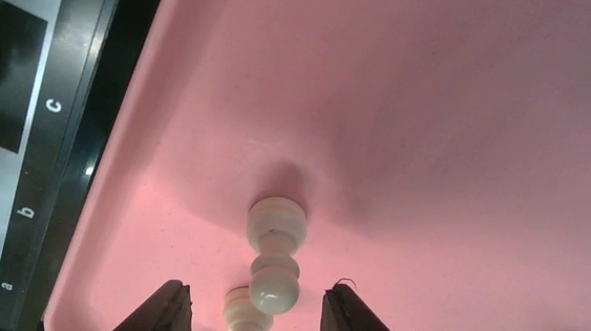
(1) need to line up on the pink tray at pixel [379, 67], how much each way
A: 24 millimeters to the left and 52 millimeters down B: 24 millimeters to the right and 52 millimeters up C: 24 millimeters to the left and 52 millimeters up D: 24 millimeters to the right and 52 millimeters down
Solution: B
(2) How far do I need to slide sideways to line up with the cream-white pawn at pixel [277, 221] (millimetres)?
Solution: 4 millimeters to the right
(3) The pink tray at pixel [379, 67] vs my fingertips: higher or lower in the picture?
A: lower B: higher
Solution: B
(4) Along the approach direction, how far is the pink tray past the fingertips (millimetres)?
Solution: 14 millimeters
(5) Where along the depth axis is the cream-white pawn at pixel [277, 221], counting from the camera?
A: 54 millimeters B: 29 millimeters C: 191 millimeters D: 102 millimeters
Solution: D
